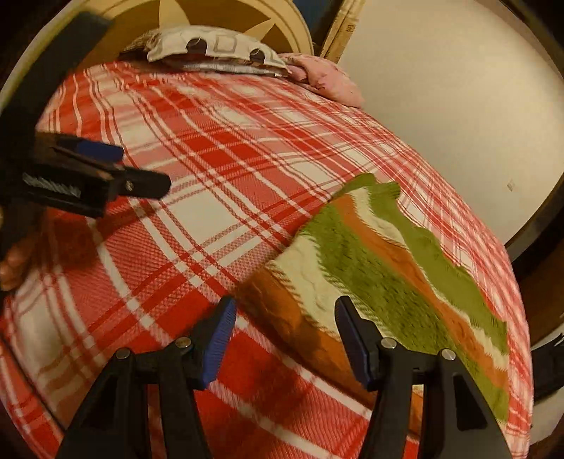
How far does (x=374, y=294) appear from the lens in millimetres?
157

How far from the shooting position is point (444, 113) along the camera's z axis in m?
1.203

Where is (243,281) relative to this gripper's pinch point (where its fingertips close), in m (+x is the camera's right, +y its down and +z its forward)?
(-0.028, -0.011, 0.010)

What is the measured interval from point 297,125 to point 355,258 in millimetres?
328

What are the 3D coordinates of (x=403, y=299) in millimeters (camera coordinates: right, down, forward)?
(102, 49, 160)

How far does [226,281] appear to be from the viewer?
134 mm

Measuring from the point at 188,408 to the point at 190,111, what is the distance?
351 millimetres

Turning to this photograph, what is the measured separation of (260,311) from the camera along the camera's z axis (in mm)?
125

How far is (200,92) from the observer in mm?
348

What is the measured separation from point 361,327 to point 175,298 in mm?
101

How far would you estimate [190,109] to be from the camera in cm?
26.6

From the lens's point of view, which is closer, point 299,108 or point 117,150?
point 117,150

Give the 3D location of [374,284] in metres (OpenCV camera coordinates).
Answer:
(0.072, 0.033, 0.160)

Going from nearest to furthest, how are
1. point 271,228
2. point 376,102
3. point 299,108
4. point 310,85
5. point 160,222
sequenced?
point 160,222 → point 271,228 → point 299,108 → point 310,85 → point 376,102

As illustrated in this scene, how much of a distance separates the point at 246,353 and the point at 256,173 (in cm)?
17.6

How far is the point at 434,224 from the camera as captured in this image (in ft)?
1.221

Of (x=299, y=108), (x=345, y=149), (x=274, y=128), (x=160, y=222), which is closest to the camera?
(x=160, y=222)

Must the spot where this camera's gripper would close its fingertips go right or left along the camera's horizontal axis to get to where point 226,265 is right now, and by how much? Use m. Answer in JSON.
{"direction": "left", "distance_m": 0.040}

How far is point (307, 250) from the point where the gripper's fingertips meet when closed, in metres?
0.036

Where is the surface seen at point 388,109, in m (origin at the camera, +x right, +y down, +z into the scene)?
(0.876, -1.113, 1.415)

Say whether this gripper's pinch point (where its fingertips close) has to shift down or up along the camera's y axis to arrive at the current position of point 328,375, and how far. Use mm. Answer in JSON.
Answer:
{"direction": "down", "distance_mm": 46}

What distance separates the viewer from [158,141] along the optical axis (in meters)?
0.197

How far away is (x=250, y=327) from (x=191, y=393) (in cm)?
6.9

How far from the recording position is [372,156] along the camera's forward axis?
42.9cm

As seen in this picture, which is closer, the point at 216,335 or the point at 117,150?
the point at 216,335

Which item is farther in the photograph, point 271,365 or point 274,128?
point 274,128

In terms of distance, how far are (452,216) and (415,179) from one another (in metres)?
0.160
